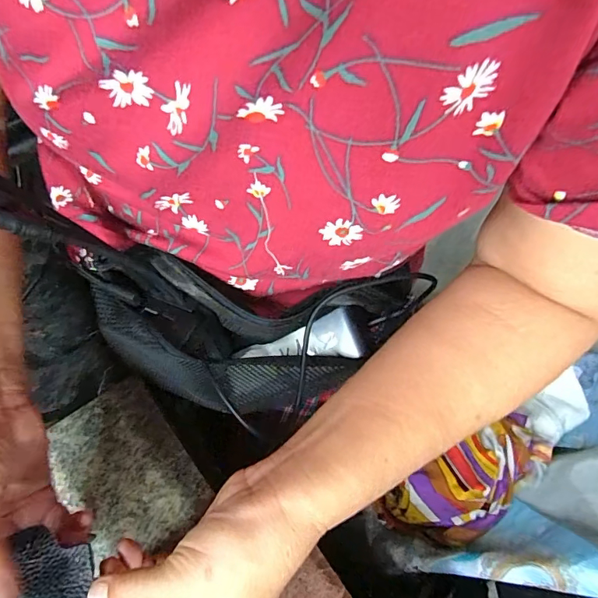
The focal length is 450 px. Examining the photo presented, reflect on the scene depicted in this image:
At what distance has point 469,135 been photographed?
0.653 ft

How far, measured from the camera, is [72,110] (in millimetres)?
212

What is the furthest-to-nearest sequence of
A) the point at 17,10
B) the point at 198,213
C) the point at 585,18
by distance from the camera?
the point at 198,213, the point at 17,10, the point at 585,18

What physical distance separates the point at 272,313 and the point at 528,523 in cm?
38.1

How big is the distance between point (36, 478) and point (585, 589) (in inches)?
18.05

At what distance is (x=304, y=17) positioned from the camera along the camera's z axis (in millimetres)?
166

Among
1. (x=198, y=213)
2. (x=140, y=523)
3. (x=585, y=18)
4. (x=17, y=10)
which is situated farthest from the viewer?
(x=140, y=523)

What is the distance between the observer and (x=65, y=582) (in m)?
0.188

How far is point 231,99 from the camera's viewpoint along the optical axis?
0.629ft

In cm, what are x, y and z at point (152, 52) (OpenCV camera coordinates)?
(-6.0, -9.7, 18.7)

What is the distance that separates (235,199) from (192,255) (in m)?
0.052

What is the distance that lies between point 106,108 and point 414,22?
134 mm

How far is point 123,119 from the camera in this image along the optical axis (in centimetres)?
21.4

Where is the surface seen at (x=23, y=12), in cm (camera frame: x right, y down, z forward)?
(-11.3, -11.4, 18.4)

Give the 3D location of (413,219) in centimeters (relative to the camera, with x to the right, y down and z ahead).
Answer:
(5.3, -3.6, 23.5)

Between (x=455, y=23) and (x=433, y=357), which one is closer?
(x=455, y=23)

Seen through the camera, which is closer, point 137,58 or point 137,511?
point 137,58

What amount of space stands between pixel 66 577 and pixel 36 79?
9.28 inches

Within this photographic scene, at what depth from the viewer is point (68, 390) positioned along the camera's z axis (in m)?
0.367

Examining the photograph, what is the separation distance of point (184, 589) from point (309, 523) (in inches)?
2.50

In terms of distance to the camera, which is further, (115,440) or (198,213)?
(115,440)

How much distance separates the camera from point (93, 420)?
33.8 centimetres

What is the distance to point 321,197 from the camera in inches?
8.72
